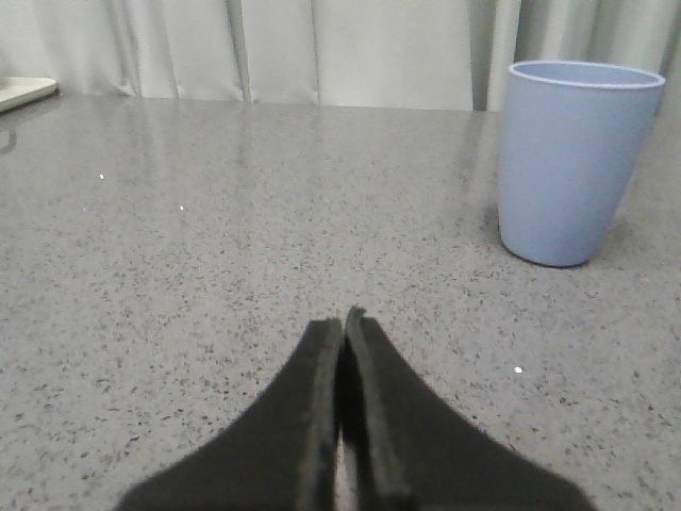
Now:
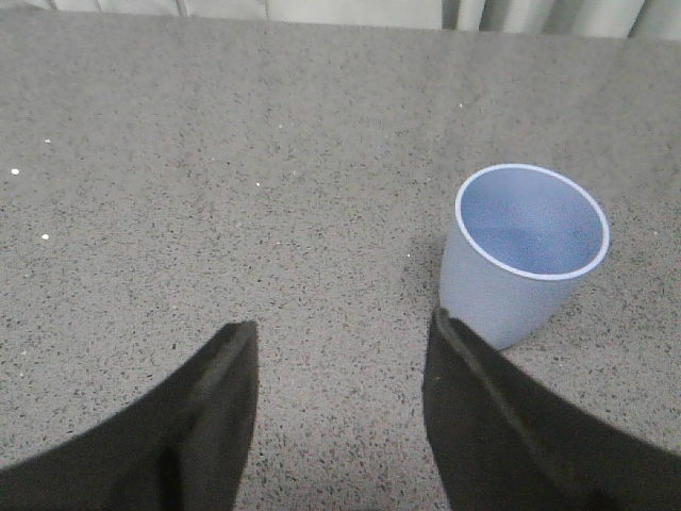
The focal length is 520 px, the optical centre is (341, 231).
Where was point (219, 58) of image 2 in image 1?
[277, 119]
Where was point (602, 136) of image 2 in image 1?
[641, 158]
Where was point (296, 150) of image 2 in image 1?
[345, 159]
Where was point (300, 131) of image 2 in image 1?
[349, 150]
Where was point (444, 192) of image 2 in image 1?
[491, 181]
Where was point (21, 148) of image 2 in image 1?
[96, 152]
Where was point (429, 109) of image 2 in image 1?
[468, 143]
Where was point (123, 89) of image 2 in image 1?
[192, 130]
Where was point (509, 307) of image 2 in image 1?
[576, 153]
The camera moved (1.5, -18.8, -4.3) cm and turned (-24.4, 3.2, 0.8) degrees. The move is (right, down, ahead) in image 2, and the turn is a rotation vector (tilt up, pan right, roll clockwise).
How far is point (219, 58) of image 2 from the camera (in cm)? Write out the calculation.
In image 1: (277, 119)
Lens distortion: small
With the camera's turn undone = (277, 119) rotated by (24.4, -3.2, -0.8) degrees = (226, -156)
Parallax in y = -156 - 58 = -214 px
Pixels from centre = -156 - 231 = -387 px
Depth = (focal length · move down - pixels from centre · move ahead) / parallax = (520 · (-18.8) - (-387) · (-4.3)) / (-214) = (-9776 - 1664.1) / (-214) = -11440.1 / (-214) = 53.5 cm
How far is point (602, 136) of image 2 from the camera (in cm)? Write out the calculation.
In image 1: (641, 158)
Lens distortion: small
With the camera's turn undone = (641, 158) rotated by (24.4, -3.2, -0.8) degrees = (647, -97)
Parallax in y = -97 - 136 = -233 px
Pixels from centre = -97 - 231 = -328 px
Depth = (focal length · move down - pixels from centre · move ahead) / parallax = (520 · (-18.8) - (-328) · (-4.3)) / (-233) = (-9776 - 1410.4) / (-233) = -11186.4 / (-233) = 48.0 cm
